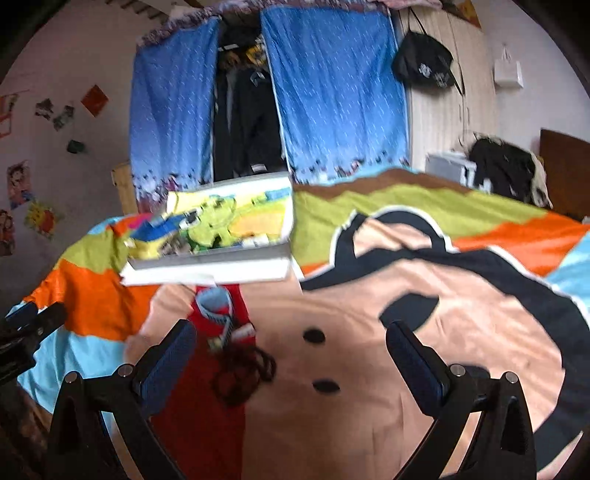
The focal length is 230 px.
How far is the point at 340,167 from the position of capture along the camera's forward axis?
108.5 centimetres

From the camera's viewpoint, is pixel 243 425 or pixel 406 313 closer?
pixel 243 425

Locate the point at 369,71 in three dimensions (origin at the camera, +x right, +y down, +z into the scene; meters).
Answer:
(0.392, -0.926, 0.798)

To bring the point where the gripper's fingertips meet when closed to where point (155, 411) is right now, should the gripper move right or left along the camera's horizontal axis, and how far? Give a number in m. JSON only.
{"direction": "left", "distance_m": 0.050}

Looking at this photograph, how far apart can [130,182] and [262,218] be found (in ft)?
5.11

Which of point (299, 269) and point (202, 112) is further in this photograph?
point (202, 112)

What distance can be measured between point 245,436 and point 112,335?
25.8 centimetres

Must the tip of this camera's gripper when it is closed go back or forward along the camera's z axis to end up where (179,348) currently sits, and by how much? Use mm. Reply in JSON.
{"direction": "back", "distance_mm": 47}

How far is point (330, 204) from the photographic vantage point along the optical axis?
480mm

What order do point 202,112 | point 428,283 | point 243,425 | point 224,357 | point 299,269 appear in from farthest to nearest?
point 202,112 > point 299,269 > point 428,283 > point 224,357 > point 243,425

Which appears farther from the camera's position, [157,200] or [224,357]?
[157,200]

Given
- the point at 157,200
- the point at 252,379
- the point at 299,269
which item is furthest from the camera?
the point at 157,200

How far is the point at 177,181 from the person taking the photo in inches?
46.17

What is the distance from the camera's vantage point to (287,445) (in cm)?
15.2

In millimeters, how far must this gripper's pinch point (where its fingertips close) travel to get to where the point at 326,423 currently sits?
127

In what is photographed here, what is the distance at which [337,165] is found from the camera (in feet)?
3.57

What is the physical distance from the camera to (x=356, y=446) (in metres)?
0.14

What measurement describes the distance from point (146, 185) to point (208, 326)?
51.46 inches

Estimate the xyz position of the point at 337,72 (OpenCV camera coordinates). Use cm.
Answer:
(23.1, -92.5, 84.3)

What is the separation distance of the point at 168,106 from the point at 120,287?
3.778 ft

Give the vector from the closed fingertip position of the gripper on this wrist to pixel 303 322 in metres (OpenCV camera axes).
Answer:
(0.015, 0.050, 0.165)

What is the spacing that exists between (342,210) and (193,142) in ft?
3.31

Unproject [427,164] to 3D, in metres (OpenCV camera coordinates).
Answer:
(0.757, -0.519, 1.021)

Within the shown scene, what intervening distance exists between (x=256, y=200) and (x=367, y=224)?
0.25 m

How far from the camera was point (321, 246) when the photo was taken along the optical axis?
1.336 feet

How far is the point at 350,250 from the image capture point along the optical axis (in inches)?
15.49

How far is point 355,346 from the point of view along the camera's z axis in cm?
26.1
